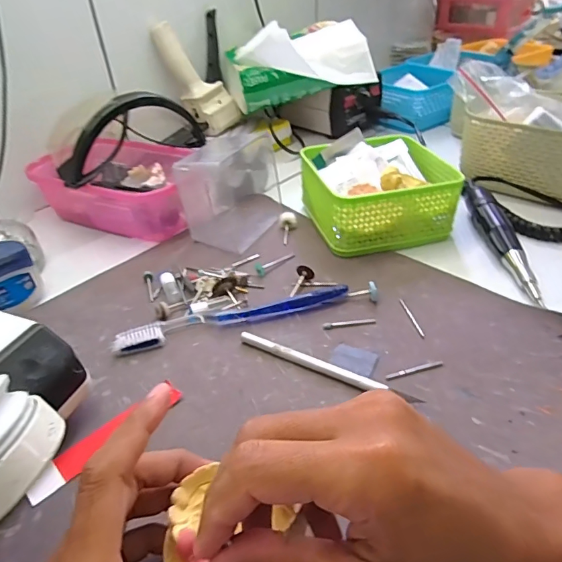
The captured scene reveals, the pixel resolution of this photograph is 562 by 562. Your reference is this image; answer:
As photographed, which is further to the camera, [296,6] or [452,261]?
[296,6]

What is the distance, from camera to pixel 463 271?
1.310ft

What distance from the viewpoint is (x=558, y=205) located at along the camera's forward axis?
469 millimetres

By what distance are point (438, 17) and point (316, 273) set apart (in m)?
0.92

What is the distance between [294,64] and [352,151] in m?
0.16

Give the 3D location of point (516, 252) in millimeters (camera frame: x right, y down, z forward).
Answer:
(208, -25, 391)

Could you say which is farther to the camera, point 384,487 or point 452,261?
point 452,261

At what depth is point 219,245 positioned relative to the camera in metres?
0.45

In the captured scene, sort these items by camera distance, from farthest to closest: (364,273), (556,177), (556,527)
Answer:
(556,177), (364,273), (556,527)

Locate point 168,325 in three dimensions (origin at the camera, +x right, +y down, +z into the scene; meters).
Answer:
(-0.090, 0.036, 0.354)

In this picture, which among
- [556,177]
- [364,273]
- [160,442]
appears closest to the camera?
[160,442]

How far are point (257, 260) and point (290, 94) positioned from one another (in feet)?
0.95

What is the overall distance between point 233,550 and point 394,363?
0.622 ft

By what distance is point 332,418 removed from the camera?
0.16m

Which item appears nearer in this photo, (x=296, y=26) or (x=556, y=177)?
(x=556, y=177)

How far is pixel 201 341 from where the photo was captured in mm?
343

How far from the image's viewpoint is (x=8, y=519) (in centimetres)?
24.3

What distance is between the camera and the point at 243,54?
58.1cm

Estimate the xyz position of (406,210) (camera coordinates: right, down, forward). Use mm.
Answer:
(116, -65, 410)

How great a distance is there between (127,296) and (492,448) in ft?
1.00

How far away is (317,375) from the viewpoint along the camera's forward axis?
31.0cm

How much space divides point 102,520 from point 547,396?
10.73 inches

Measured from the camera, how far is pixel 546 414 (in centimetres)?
27.9
